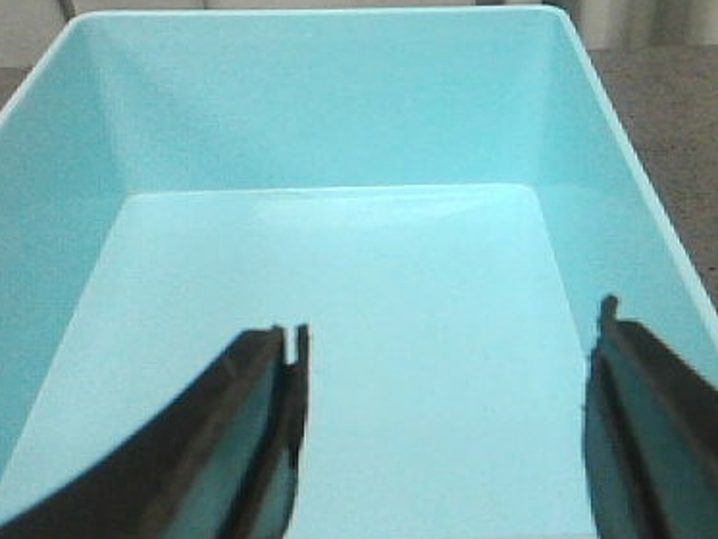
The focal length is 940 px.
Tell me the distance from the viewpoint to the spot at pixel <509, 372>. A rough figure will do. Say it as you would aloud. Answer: fifteen inches
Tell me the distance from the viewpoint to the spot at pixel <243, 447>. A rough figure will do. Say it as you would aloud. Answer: four inches
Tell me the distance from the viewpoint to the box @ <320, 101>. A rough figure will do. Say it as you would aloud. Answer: nineteen inches
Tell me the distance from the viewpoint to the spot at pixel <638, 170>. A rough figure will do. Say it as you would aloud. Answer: twelve inches
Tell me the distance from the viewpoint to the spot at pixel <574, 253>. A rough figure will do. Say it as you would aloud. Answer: sixteen inches
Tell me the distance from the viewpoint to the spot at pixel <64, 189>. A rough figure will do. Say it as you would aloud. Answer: seventeen inches
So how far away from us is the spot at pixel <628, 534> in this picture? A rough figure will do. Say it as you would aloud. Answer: four inches
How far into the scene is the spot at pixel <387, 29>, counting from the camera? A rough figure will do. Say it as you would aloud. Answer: eighteen inches
